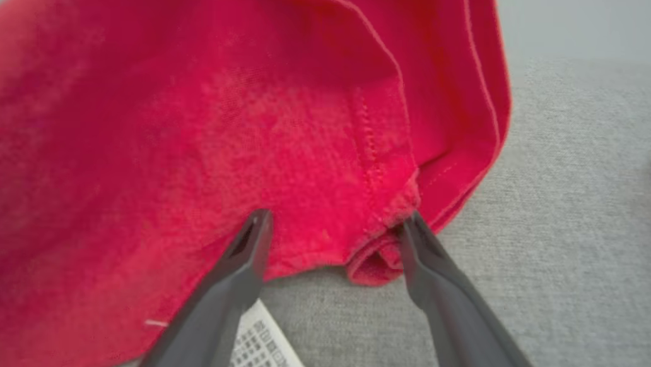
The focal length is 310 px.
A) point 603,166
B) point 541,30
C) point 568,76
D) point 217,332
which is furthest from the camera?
point 541,30

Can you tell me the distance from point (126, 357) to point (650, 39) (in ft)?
2.398

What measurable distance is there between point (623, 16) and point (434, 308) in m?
0.622

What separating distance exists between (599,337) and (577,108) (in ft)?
0.469

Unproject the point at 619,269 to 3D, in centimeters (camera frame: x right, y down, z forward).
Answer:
(11.3, 3.3, 11.6)

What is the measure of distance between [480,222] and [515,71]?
14.3cm

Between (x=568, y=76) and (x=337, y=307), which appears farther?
(x=568, y=76)

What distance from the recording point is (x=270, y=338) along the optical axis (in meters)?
0.096

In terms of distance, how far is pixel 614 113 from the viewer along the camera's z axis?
7.31 inches

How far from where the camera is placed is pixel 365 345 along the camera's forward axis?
0.096 m

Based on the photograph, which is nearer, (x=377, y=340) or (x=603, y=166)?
(x=377, y=340)

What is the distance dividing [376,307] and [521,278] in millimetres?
55

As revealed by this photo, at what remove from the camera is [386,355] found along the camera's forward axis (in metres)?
0.094

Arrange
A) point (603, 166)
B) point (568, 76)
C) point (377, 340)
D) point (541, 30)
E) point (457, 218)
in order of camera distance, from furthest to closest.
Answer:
point (541, 30) > point (568, 76) > point (603, 166) > point (457, 218) > point (377, 340)

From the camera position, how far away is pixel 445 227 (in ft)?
0.408

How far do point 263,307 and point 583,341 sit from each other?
10.6 centimetres

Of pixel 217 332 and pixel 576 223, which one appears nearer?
pixel 217 332

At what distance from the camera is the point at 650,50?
1.556 ft

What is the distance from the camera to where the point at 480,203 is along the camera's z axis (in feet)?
0.439

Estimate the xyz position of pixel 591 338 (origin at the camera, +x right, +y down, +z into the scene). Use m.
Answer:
(0.088, 0.052, 0.099)

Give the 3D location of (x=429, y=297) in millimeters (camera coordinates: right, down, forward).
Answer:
(26, 28, 76)

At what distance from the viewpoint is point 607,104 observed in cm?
19.3

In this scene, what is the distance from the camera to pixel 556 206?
134mm
